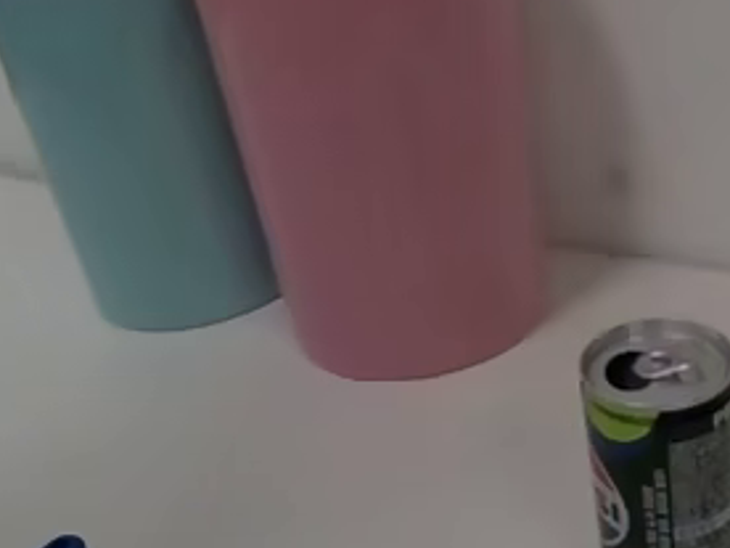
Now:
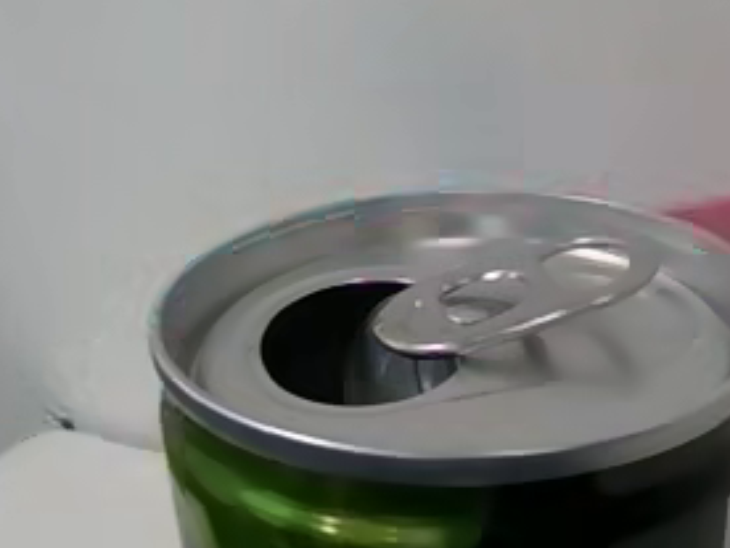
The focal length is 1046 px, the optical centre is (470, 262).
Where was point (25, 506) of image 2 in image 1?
out of view
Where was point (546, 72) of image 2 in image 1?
out of view
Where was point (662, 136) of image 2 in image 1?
out of view
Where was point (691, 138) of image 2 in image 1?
out of view
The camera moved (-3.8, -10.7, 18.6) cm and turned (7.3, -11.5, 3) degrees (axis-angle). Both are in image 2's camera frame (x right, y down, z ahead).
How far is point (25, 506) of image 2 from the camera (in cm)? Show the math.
In image 1: out of view, so can't triangulate
Estimated depth ≈ 84.6 cm
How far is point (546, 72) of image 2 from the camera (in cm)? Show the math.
In image 1: out of view, so can't triangulate
Estimated depth ≈ 45.2 cm
